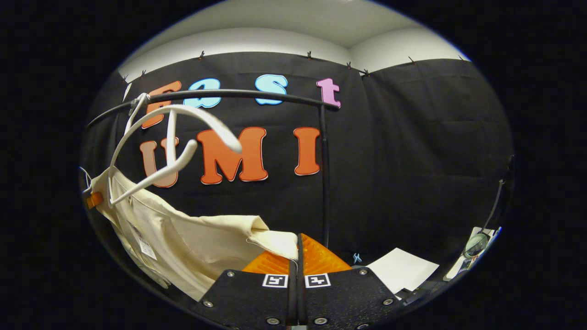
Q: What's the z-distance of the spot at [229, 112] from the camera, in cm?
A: 65.4 cm
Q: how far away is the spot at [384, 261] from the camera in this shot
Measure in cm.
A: 56.0 cm
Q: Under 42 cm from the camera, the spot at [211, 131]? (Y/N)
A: N
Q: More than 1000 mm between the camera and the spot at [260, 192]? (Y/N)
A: N
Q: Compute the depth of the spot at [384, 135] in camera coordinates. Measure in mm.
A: 968 mm
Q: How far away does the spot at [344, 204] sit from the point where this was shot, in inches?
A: 37.5 in
